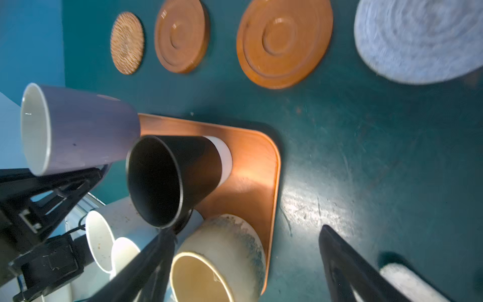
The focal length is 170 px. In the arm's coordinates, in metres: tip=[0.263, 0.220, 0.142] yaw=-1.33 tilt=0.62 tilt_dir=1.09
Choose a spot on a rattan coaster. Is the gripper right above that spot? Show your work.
Rattan coaster: pixel (127, 43)
Spot straight below the gripper: (290, 176)
Gap right in the image ≈ -0.315 m
Gap up in the image ≈ 0.209 m
Image right, in the arm's axes = (cos(yaw), sin(yaw)) = (cos(-1.33), sin(-1.33)) = (0.238, -0.971)
Image up, in the arm's axes = (-sin(yaw), cos(yaw)) = (0.971, 0.238)
Move = gap right × image right + gap up × image up = -0.315 × (0.238, -0.971) + 0.209 × (0.971, 0.238) = (0.128, 0.356) m
New position = tip + move = (0.263, 0.220) + (0.128, 0.356) = (0.391, 0.576) m
Distance to move = √(0.128² + 0.356²) = 0.378 m
Lined up (within 0.02 m)? 0.378 ≥ 0.02, so no
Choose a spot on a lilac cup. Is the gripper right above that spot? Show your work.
Lilac cup: pixel (78, 127)
Spot straight below the gripper: (290, 176)
Gap right in the image ≈ -0.186 m
Gap up in the image ≈ 0.056 m
Image right, in the arm's axes = (cos(yaw), sin(yaw)) = (cos(-1.33), sin(-1.33)) = (0.238, -0.971)
Image up, in the arm's axes = (-sin(yaw), cos(yaw)) = (0.971, 0.238)
Move = gap right × image right + gap up × image up = -0.186 × (0.238, -0.971) + 0.056 × (0.971, 0.238) = (0.010, 0.194) m
New position = tip + move = (0.263, 0.220) + (0.010, 0.194) = (0.273, 0.414) m
Distance to move = √(0.010² + 0.194²) = 0.194 m
Lined up (within 0.02 m)? 0.194 ≥ 0.02, so no
